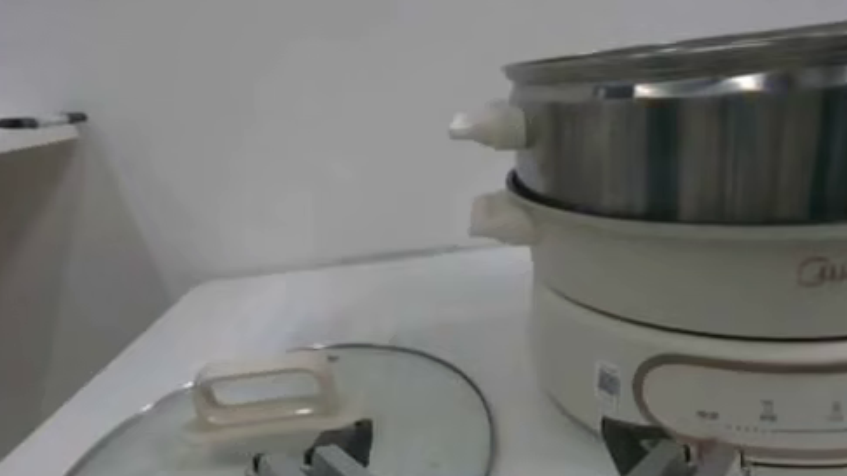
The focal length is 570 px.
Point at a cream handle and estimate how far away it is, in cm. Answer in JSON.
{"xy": [307, 361], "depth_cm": 35.4}
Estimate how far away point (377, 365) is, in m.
0.474
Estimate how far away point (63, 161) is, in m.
0.688
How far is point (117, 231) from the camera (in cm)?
72.0
